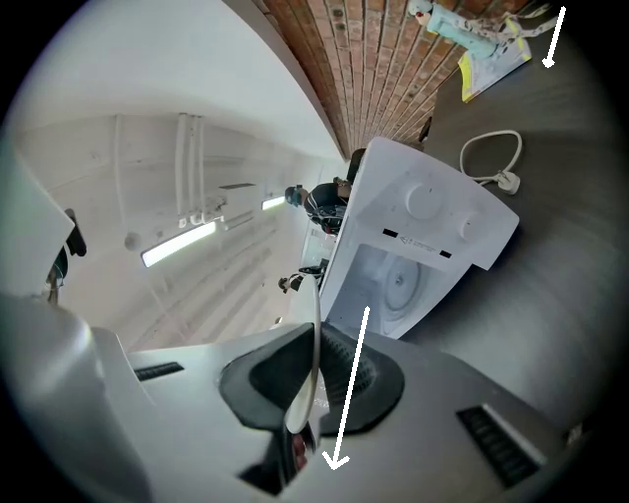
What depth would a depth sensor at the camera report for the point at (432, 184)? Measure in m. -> About 0.127 metres.
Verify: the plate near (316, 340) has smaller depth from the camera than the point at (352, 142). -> Yes.
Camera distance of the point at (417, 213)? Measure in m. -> About 0.147 metres.
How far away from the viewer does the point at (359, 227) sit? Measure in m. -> About 0.216 metres.
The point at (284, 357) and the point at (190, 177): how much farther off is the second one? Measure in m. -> About 1.309 metres.
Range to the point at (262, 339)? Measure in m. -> About 0.072 metres.
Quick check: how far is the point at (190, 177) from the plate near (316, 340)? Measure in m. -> About 2.240 metres.
